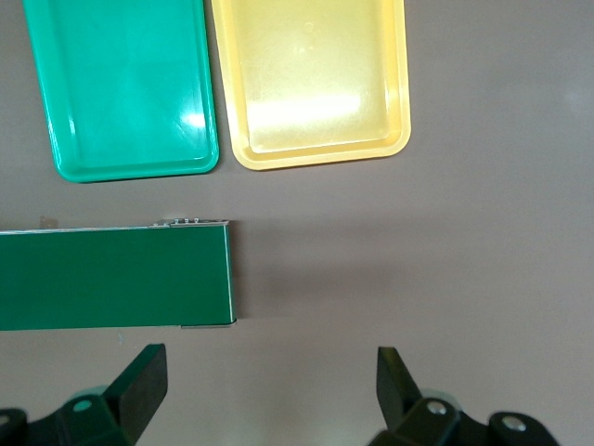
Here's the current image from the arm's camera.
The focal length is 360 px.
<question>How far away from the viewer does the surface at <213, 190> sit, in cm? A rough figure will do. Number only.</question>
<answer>57</answer>
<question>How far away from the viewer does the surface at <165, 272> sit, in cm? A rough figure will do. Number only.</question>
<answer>52</answer>
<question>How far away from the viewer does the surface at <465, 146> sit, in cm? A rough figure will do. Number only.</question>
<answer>55</answer>
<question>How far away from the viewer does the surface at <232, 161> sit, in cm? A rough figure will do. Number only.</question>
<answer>56</answer>
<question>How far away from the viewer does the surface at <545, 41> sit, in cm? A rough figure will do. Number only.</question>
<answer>52</answer>
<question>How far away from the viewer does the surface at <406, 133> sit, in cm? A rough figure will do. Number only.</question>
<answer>53</answer>
